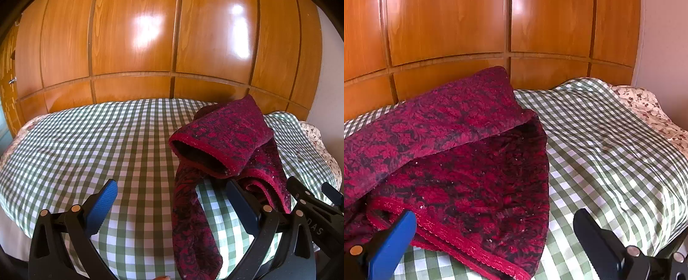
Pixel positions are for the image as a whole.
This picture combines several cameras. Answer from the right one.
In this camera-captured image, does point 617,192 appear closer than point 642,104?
Yes

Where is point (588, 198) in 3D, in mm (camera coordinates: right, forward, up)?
(117, 275, -88)

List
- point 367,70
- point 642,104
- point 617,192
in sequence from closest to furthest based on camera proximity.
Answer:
point 617,192, point 367,70, point 642,104

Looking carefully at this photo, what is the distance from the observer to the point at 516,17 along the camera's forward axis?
55.3 cm

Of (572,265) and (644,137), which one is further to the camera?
(644,137)

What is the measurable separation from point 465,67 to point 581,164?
474 millimetres

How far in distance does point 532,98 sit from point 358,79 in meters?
0.583

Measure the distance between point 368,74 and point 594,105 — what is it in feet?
2.516

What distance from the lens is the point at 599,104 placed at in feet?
2.087

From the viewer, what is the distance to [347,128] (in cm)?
41.9

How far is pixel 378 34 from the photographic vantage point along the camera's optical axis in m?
0.399

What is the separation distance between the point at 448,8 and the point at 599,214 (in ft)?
2.098

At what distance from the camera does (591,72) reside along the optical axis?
79.4cm

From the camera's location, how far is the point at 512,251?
0.166 meters

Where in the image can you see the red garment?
[444,155]

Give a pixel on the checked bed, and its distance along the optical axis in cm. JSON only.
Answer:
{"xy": [602, 149], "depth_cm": 41.0}

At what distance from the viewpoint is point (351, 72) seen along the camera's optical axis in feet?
1.352

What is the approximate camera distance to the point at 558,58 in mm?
702

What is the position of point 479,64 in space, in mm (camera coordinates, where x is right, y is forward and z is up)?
(-115, 601, 258)
